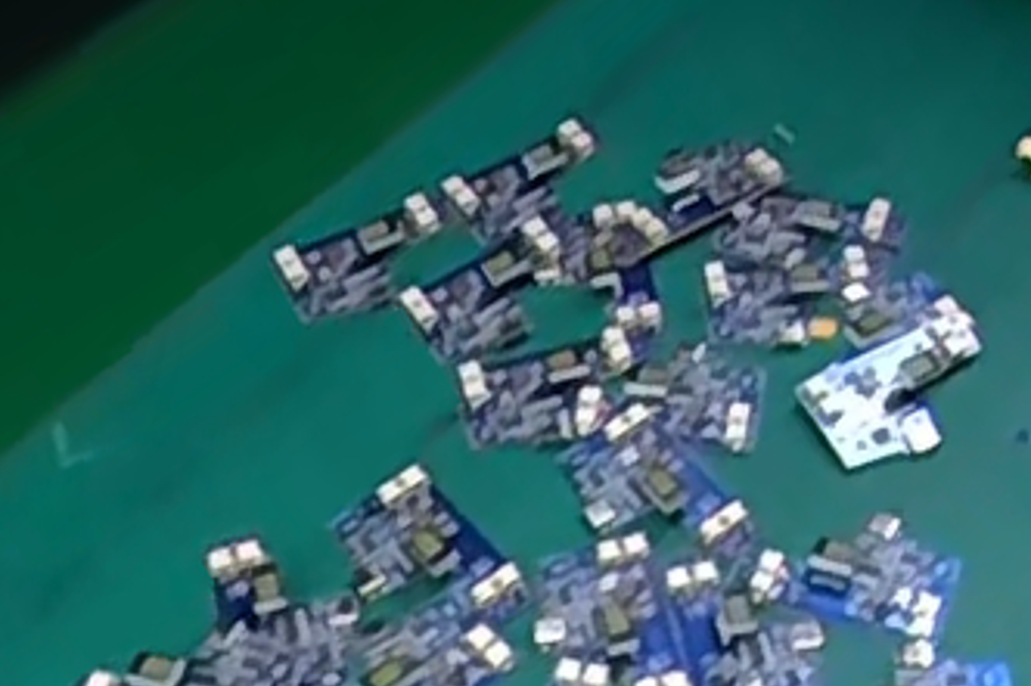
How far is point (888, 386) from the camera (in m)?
0.52
